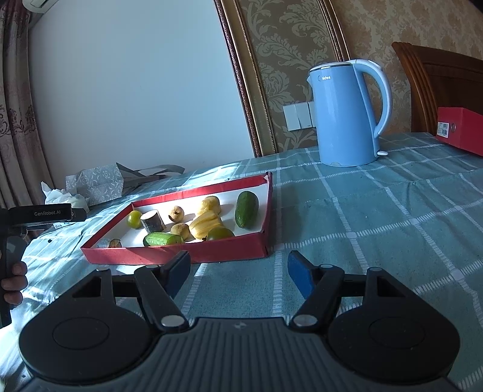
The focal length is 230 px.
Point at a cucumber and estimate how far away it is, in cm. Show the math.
Location: (247, 208)
Endpoints: (235, 208), (258, 211)
Apparent size = sqrt((258 - 235)^2 + (211 - 208)^2) = 23 px
True size: about 3.2 cm
Depth = focal length * true size / apparent size = 230 * 3.2 / 23 = 32.0 cm
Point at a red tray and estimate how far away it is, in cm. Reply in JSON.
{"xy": [221, 251], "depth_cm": 24.7}
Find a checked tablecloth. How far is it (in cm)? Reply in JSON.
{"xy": [377, 211], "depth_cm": 26.4}
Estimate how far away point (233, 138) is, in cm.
82.8
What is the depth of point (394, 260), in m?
0.180
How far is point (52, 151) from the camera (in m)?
0.984
